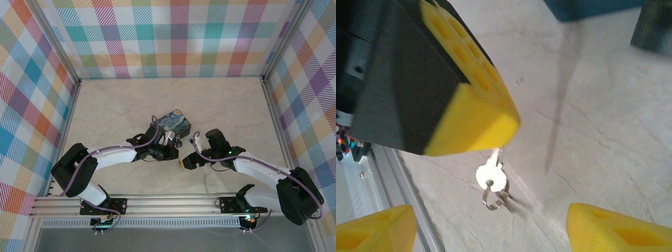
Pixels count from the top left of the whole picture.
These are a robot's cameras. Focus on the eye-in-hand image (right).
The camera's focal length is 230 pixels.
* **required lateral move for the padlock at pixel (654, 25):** right
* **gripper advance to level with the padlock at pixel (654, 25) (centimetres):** 7.4
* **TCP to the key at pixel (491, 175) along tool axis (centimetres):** 3.0
